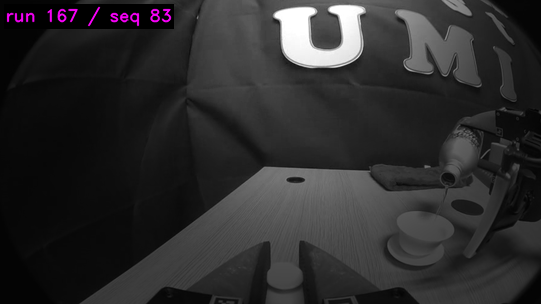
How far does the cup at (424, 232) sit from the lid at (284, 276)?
20.6 cm.
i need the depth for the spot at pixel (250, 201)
41.2 cm.
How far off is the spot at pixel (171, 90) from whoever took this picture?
55.4 cm.
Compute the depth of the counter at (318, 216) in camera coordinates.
33.7 cm.
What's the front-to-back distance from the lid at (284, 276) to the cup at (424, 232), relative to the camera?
7.7 cm.
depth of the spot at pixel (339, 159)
63.5 cm.
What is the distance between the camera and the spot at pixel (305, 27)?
53.4 cm.
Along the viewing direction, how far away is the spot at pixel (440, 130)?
48.4 cm.
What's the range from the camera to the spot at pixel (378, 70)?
50.7 cm.
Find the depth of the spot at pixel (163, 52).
48.5 cm.
